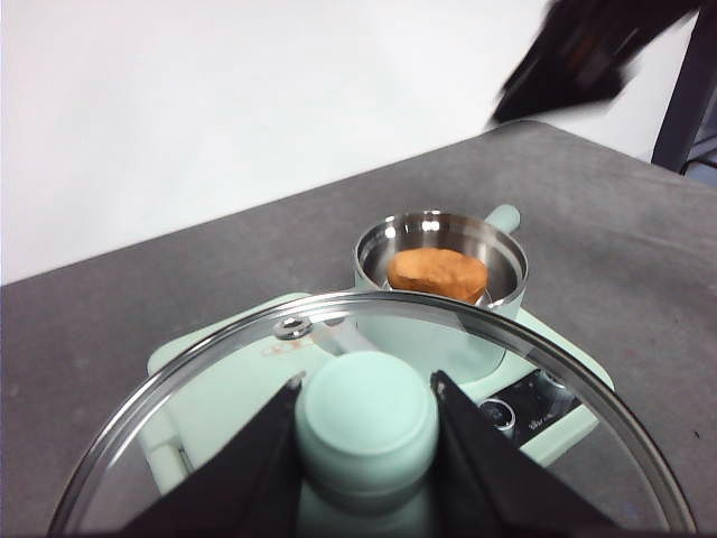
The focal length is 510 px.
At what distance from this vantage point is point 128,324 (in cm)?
59.5

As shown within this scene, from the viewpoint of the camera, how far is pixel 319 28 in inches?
28.89

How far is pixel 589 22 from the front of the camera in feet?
1.07

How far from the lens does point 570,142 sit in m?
1.01

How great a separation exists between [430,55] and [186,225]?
49.8 cm

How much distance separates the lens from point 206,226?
76.4cm

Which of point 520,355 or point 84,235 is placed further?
point 84,235

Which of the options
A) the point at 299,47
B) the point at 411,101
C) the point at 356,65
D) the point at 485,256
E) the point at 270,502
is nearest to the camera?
the point at 270,502

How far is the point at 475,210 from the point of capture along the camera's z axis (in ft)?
2.65

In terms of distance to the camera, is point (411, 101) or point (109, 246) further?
point (411, 101)

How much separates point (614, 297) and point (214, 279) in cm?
50.9

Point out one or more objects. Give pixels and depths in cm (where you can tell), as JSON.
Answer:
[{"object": "orange-brown potato", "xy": [437, 275], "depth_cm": 46.6}, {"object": "glass lid", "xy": [202, 447]}]

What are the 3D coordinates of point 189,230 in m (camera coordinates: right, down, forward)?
(-0.263, -0.058, 0.758)

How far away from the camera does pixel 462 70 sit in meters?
0.94

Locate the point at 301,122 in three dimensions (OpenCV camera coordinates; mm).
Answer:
(-101, -229, 794)

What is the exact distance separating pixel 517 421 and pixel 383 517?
1.124 ft

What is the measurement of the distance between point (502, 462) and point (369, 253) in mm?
412

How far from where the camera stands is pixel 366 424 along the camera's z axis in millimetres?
102
